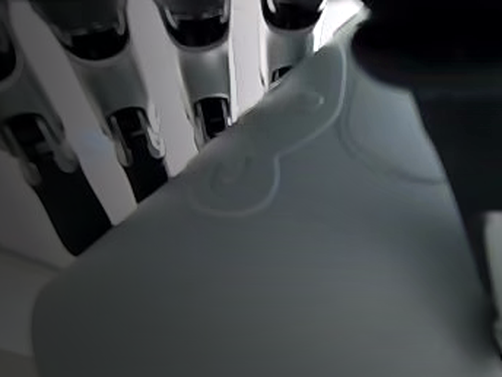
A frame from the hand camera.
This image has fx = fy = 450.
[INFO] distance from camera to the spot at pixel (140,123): 16.2 cm.
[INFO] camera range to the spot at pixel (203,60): 16.2 cm.
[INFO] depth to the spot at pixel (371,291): 9.4 cm.
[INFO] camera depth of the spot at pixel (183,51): 16.3 cm.
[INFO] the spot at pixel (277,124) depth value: 11.0 cm.
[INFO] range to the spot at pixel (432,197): 9.9 cm.
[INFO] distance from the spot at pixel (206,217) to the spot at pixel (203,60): 7.4 cm.
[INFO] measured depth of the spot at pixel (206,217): 10.6 cm.
